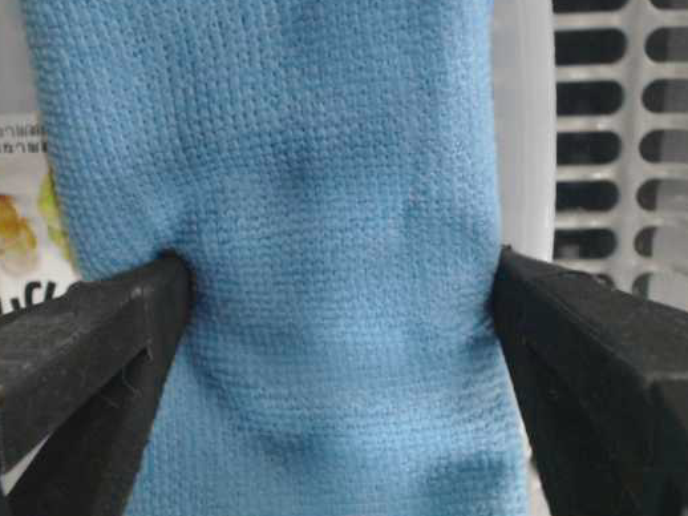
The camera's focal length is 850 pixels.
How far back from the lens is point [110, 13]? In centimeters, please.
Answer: ~12.2 centimeters
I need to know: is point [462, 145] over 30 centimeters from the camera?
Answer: no
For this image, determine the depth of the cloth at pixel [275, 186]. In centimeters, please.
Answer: ~13.3 centimeters
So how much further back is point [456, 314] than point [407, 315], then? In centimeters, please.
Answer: ~2.2 centimeters
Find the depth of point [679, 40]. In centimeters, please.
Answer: ~18.8 centimeters
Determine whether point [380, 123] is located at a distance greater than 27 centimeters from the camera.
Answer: no
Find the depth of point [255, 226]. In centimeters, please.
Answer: ~14.2 centimeters
